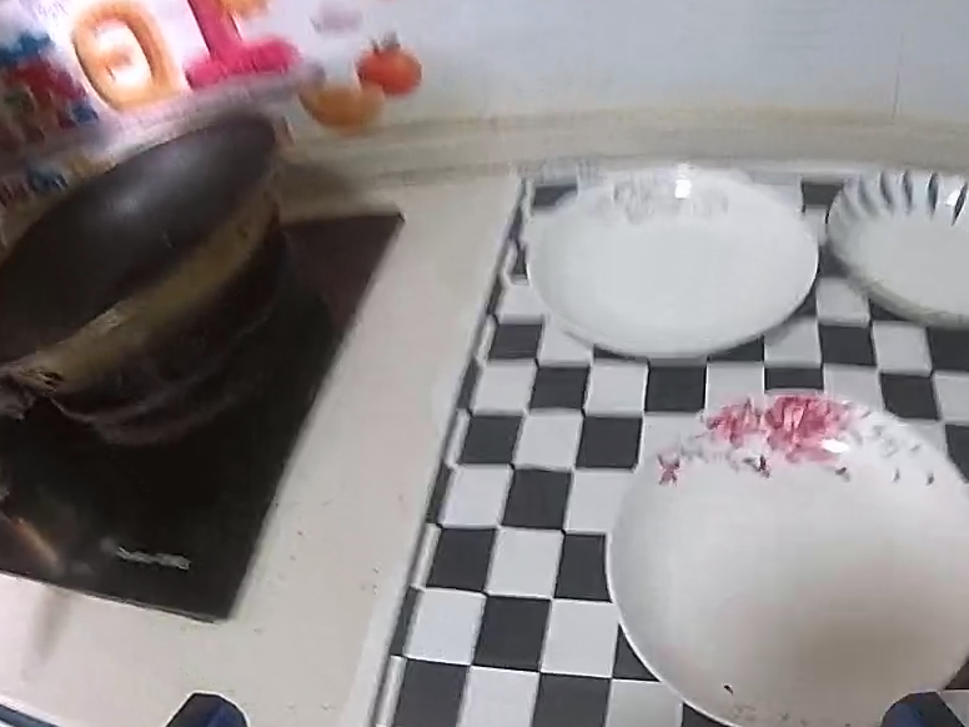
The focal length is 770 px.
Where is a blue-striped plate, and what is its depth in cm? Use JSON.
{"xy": [939, 245], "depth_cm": 52.2}
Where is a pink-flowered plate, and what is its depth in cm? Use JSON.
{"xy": [798, 563], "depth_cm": 39.6}
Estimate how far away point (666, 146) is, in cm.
62.9
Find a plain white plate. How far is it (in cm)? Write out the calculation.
Location: (672, 274)
Edge pixels: (527, 270), (819, 254)
Size in the image = √((819 - 527)² + (270 - 254)²) = 292 px
Real size ≈ 21.8 cm
Distance from the camera = focal length × real size / size in the image = 770 × 21.8 / 292 = 57.5 cm
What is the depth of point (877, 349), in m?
0.477
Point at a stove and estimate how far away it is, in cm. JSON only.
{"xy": [144, 447], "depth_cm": 52.8}
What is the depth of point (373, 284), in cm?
59.6
